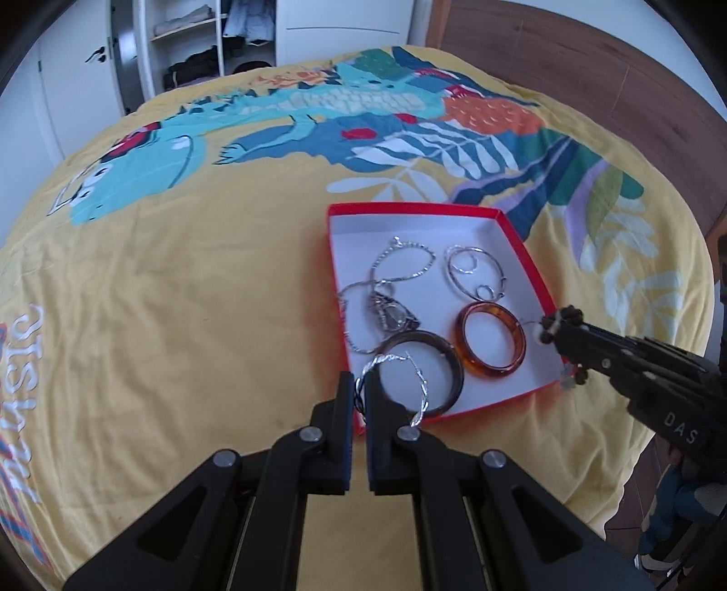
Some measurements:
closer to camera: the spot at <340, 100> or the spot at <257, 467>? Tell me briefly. The closer one is the spot at <257, 467>.
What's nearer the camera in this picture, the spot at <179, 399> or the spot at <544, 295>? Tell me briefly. The spot at <179, 399> is in front.
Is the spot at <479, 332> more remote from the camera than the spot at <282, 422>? Yep
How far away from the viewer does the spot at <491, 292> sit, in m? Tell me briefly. Estimated at 0.266m.
